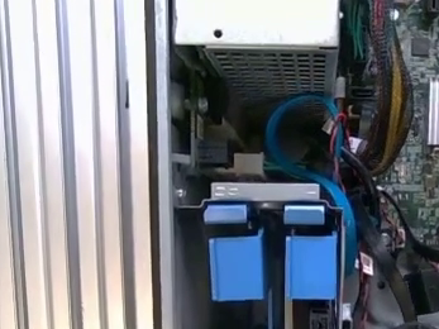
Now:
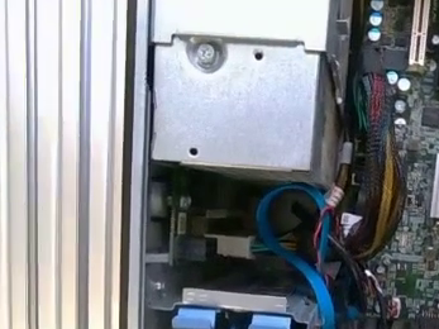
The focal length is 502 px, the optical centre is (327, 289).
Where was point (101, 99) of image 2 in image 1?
[83, 52]
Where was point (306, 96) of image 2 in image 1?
out of view
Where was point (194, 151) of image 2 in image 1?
[218, 33]
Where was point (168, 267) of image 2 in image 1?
[189, 174]
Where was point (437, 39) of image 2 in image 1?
out of view
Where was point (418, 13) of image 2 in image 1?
out of view
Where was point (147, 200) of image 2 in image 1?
[170, 93]
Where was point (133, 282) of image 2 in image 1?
[163, 178]
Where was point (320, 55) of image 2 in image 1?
out of view
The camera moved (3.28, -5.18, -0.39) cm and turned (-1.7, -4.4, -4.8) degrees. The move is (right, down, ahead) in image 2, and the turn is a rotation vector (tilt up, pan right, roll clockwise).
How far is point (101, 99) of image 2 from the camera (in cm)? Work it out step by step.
Same point in image 1: (83, 52)
Lens distortion: small
Corrected for the turn = (83, 52) rotated by (1.7, 4.4, 4.8) degrees = (146, 24)
Parallax in y = 24 - 99 = -75 px
Pixels from centre = 24 - 289 = -265 px
Depth = (focal length × move down - pixels from centre × move ahead) / parallax = (502 × (-5.18) - (-265) × (-0.39)) / (-75) = (-2600.36 - 103.35) / (-75) = -2703.71 / (-75) = 36.0 cm
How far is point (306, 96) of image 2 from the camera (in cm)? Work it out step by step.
Same point in image 1: out of view, so can't triangulate
Depth ≈ 18.5 cm
